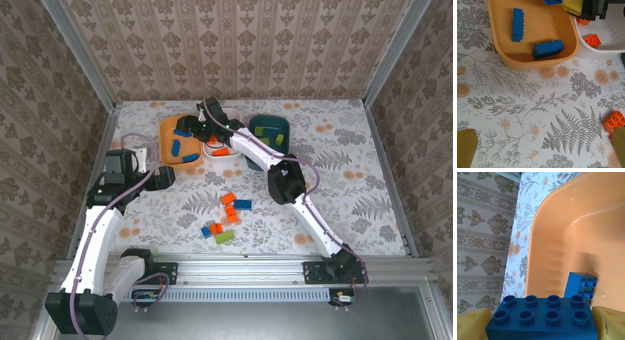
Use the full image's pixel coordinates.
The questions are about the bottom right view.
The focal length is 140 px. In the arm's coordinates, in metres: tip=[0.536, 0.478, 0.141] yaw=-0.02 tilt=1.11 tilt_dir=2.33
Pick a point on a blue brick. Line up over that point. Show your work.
Blue brick: at (540, 318)
Going straight down, the gripper lands at: (541, 313)
Error right in the picture ≈ 0.007 m
Error up in the picture ≈ -0.002 m
Picture right, in the arm's axes = (cos(yaw), sin(yaw)) = (cos(-0.02), sin(-0.02)) = (1.000, -0.020)
Picture up, in the arm's axes = (-sin(yaw), cos(yaw)) = (0.020, 1.000)
Move = error right × picture right + error up × picture up = 0.007 × (1.000, -0.020) + (-0.002) × (0.020, 1.000) = (0.007, -0.002) m
Goal = tip + move = (0.536, 0.478) + (0.007, -0.002) = (0.543, 0.476) m
Distance to move = √(0.007² + (-0.002)²) = 0.007 m
Lined up to begin with (within 0.02 m)? 0.007 < 0.02, so yes
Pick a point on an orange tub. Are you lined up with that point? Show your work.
Orange tub: at (611, 237)
Going straight down, the gripper lands at: (541, 313)
Error right in the picture ≈ 0.001 m
Error up in the picture ≈ 0.078 m
Picture right, in the arm's axes = (cos(yaw), sin(yaw)) = (cos(-0.02), sin(-0.02)) = (1.000, -0.020)
Picture up, in the arm's axes = (-sin(yaw), cos(yaw)) = (0.020, 1.000)
Move = error right × picture right + error up × picture up = 0.001 × (1.000, -0.020) + 0.078 × (0.020, 1.000) = (0.003, 0.078) m
Goal = tip + move = (0.536, 0.478) + (0.003, 0.078) = (0.539, 0.556) m
Distance to move = √(0.003² + 0.078²) = 0.078 m
Lined up (within 0.02 m)? 0.078 ≥ 0.02, so no
